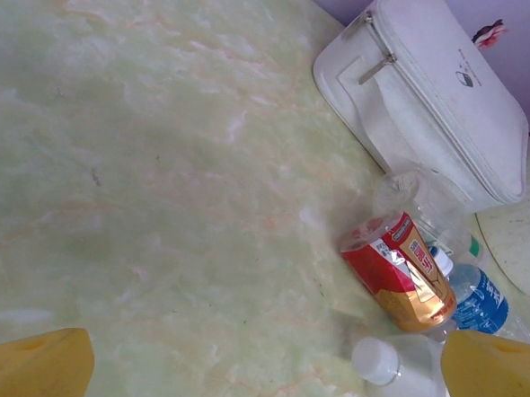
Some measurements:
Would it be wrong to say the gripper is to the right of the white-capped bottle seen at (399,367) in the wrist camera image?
yes
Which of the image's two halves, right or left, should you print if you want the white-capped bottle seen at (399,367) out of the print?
left
